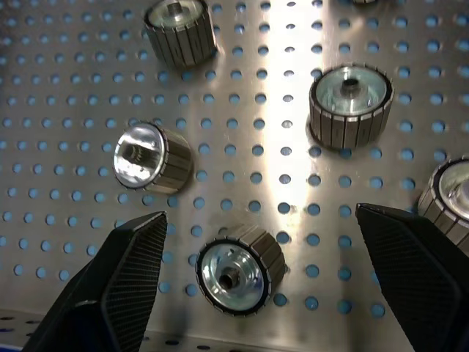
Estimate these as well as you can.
**Compared to the delivered roller @ x=178, y=25, is the metal roller @ x=239, y=267 down or up on screen?
A. up B. down**
B.

**Is the metal roller @ x=239, y=267 narrow enough to go between the gripper's fingers at their full opening of 8cm?
A. No B. Yes**
B.

